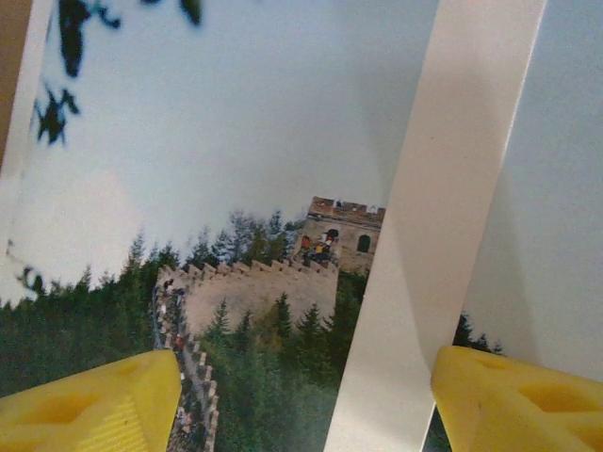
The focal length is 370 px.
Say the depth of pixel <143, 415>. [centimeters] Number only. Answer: 7.3
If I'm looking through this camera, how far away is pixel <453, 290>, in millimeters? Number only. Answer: 93
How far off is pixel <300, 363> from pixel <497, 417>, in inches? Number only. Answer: 2.3
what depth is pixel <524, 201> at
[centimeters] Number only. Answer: 8.8
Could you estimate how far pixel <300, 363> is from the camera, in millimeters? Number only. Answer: 110
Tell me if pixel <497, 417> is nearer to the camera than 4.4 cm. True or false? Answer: false
